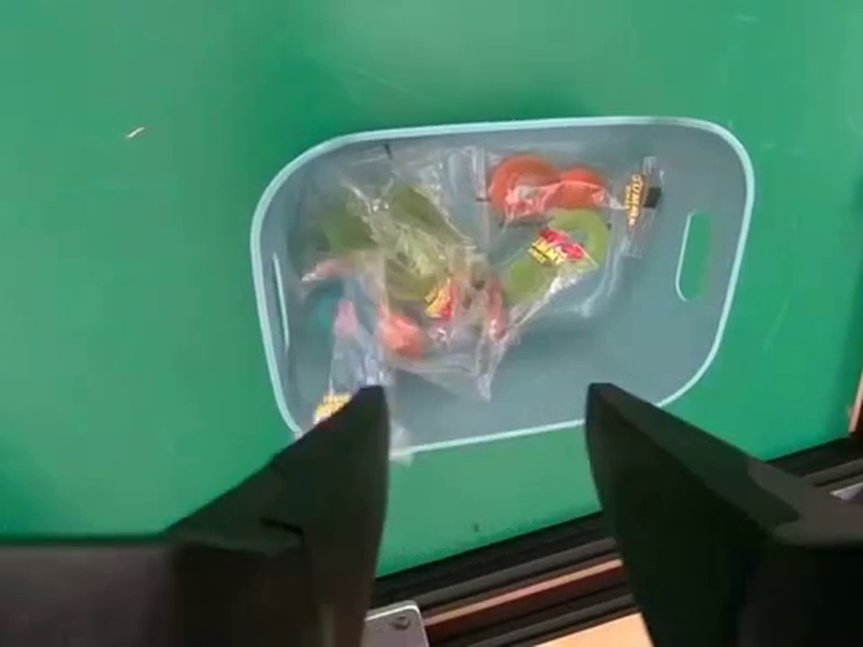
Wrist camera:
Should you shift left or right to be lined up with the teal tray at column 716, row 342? right
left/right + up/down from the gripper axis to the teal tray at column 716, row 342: right: 3.6 in / down: 0.9 in
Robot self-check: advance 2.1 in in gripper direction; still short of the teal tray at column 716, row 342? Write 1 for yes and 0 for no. 1
